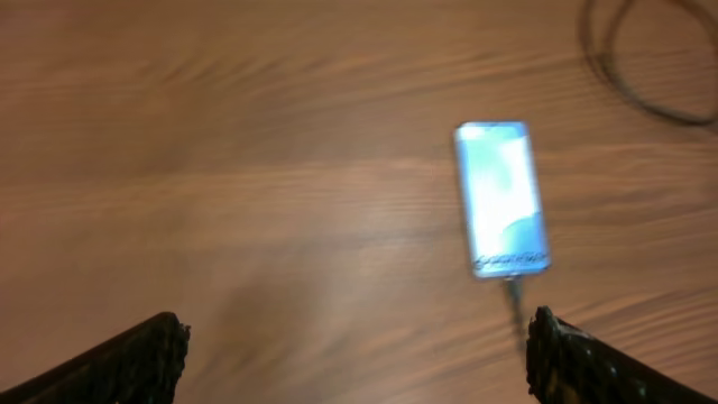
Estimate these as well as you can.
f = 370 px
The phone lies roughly 32.7 cm from the fingertips.
